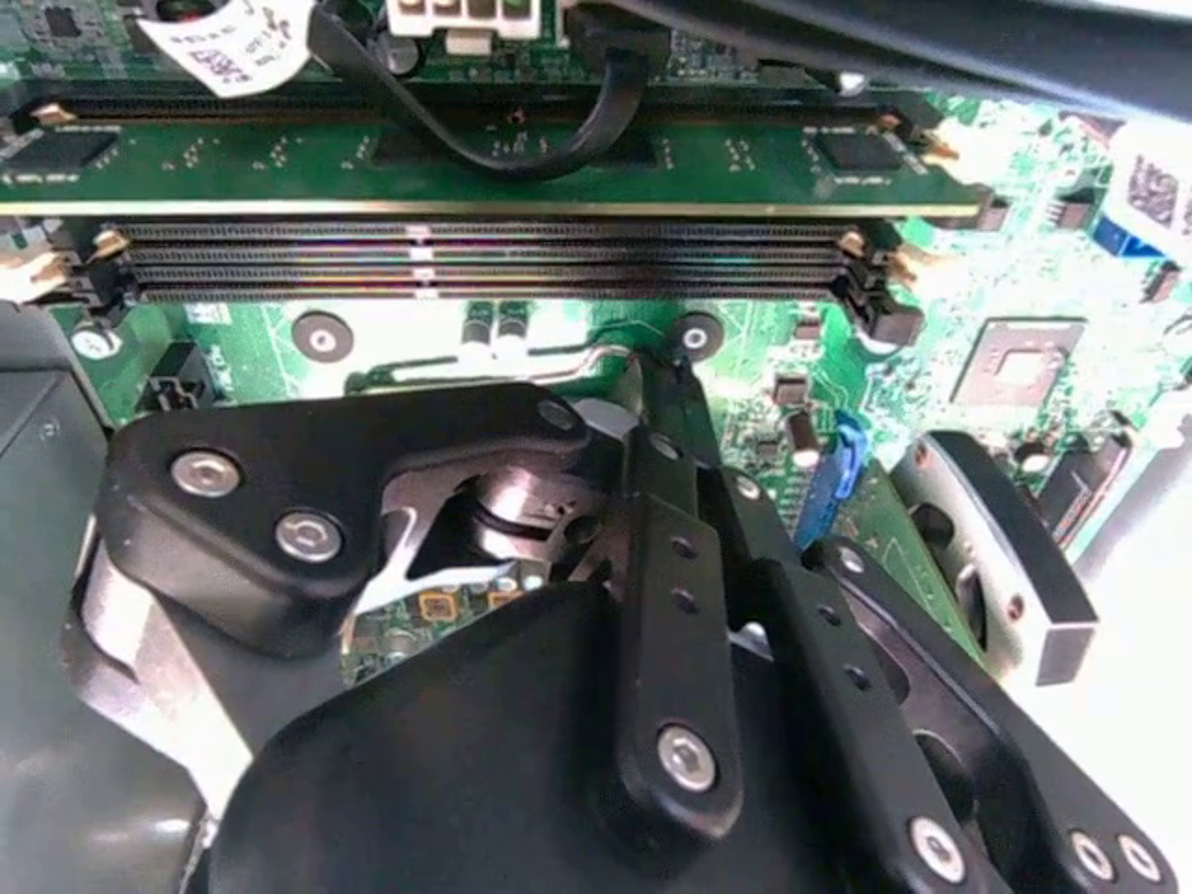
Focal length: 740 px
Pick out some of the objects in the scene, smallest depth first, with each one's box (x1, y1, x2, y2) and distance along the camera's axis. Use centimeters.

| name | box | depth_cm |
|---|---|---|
| black cable | [613, 0, 1192, 119] | 5.6 |
| black cable | [609, 0, 1073, 108] | 6.2 |
| black cable | [307, 7, 648, 181] | 9.2 |
| square processor chip | [2, 127, 119, 177] | 10.0 |
| green circuit board | [0, 115, 980, 218] | 10.4 |
| square processor chip | [816, 132, 903, 175] | 10.9 |
| black RAM slot | [110, 218, 857, 246] | 12.7 |
| black RAM slot | [129, 240, 842, 266] | 13.3 |
| square processor chip | [952, 318, 1086, 408] | 16.2 |

